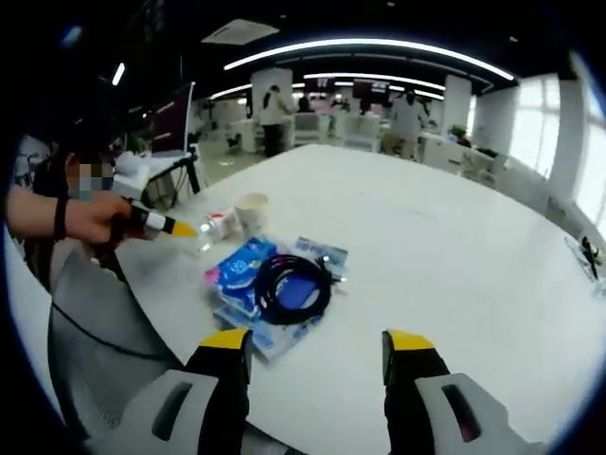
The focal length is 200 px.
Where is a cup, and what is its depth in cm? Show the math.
Position in the image: (249, 220)
Edge pixels: (238, 219), (267, 209)
Span in the image = sqrt((267 - 238)^2 + (219 - 209)^2) = 31 px
True span ≈ 5.9 cm
Depth = focal length * true span / span in the image = 200 * 5.9 / 31 = 38.1 cm
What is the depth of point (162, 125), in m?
0.501
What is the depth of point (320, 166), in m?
0.793
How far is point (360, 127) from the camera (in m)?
2.449
